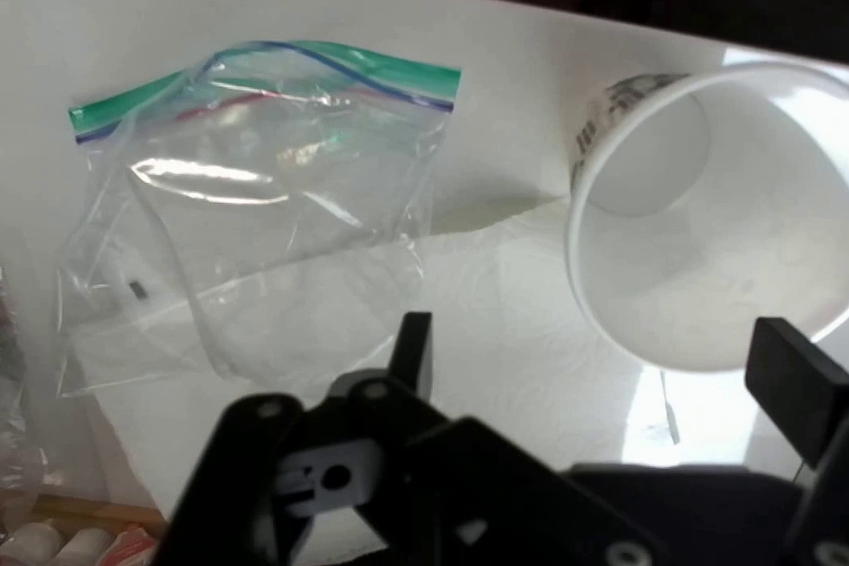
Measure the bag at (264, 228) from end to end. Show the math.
True size ≈ 15.4 cm
Edges: (93, 195), (420, 259)
Size in the image = √((420 − 93)² + (259 − 195)²) = 333 px
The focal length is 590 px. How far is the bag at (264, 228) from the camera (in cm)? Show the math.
Depth = focal length × true size ÷ size in the image = 590 × 15.4 ÷ 333 = 27.3 cm
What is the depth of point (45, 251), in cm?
28.6
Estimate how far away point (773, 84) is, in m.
0.15
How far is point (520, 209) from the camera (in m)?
0.27
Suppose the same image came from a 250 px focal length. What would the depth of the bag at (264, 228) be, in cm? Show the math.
Depth = focal length × true size ÷ size in the image = 250 × 15.4 ÷ 333 = 11.6 cm
